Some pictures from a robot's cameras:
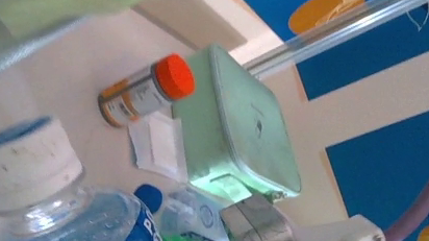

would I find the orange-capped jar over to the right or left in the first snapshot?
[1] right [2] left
2
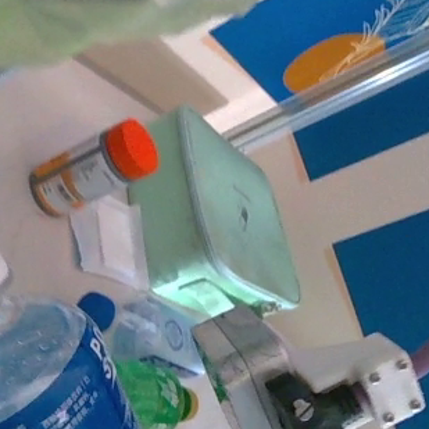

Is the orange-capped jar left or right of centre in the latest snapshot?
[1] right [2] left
2
